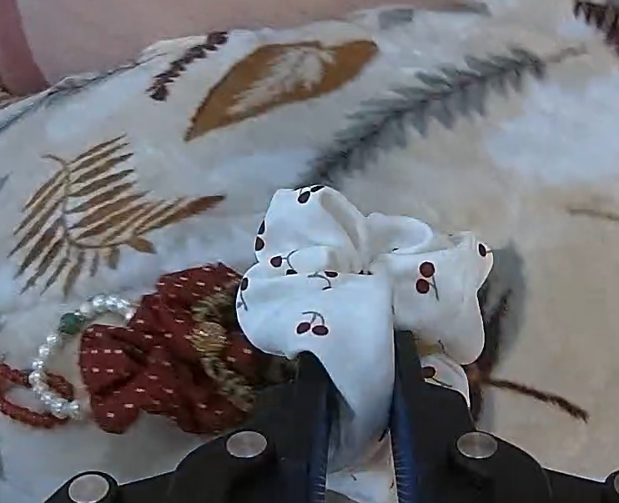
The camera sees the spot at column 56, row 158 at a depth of 378 mm.
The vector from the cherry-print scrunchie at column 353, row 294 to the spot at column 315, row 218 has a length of 23 mm.
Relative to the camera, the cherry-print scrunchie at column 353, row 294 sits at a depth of 110 mm.
